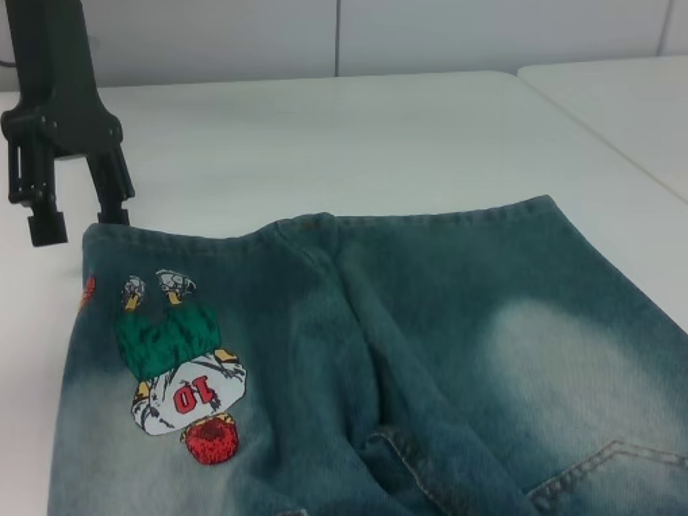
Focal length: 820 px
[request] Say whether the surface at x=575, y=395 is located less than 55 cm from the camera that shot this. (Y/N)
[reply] Y
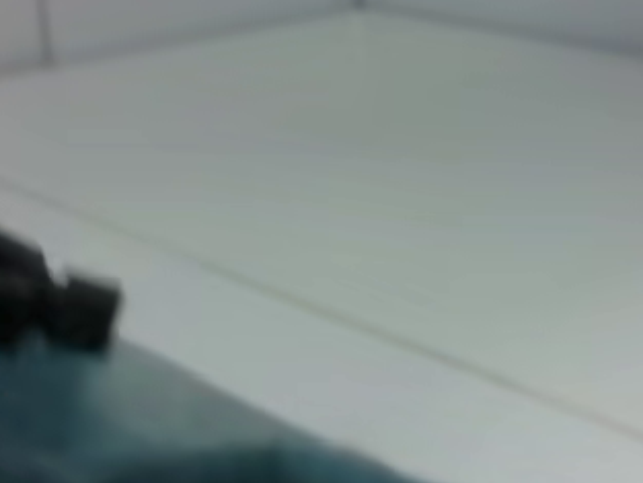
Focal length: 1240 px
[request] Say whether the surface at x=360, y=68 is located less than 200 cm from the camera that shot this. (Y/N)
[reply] Y
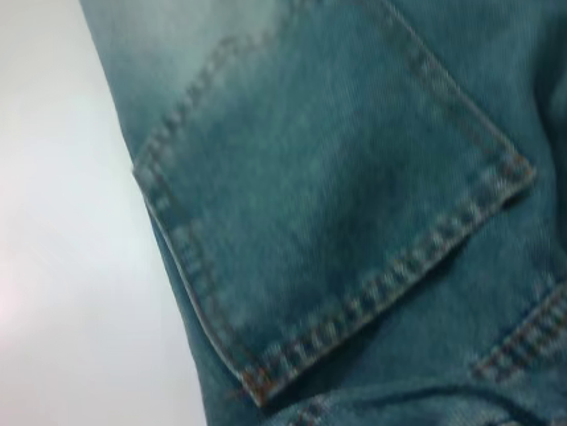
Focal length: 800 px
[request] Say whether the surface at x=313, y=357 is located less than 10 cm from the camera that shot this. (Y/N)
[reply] N
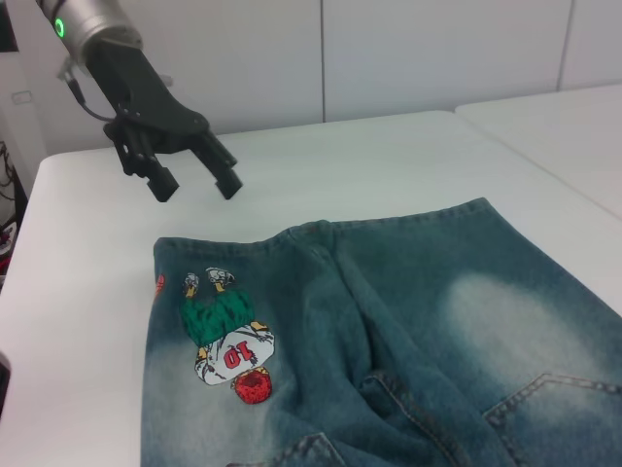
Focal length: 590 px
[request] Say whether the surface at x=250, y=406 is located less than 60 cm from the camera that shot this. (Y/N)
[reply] Y
